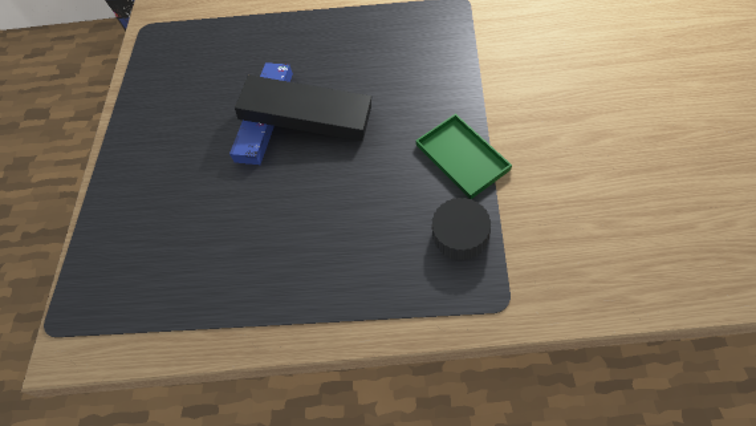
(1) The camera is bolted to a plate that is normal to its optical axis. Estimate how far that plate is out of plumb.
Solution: 60 degrees
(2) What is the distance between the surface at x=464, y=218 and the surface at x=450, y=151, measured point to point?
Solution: 10 cm
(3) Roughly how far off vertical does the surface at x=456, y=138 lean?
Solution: 90 degrees
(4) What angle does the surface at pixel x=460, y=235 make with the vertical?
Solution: 90 degrees
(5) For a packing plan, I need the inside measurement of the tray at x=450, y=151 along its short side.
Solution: 5 cm
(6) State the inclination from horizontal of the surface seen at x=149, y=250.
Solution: 0 degrees
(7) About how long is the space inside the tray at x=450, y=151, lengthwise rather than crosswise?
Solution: 9 cm
